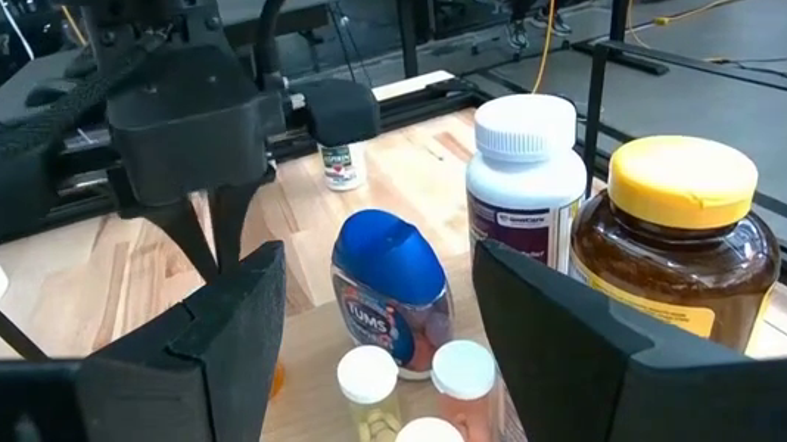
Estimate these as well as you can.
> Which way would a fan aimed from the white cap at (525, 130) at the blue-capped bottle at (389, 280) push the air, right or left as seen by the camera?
left
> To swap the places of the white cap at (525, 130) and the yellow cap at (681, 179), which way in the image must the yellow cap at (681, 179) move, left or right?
left
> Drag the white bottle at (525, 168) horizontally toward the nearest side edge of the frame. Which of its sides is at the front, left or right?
right
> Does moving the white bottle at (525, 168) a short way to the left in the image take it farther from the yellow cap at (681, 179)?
yes
